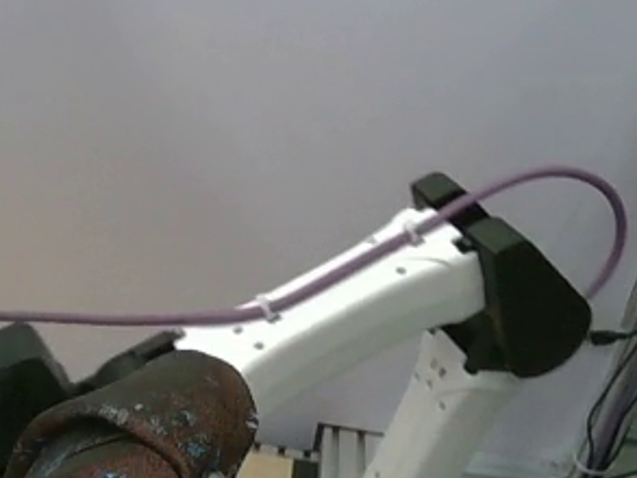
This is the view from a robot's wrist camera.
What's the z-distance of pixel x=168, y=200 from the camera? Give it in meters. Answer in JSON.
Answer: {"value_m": 0.862}
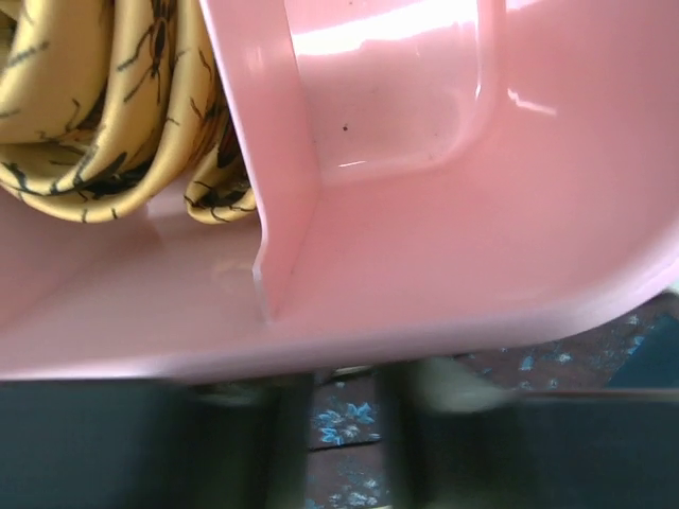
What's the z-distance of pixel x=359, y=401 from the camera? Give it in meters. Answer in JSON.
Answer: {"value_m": 0.163}
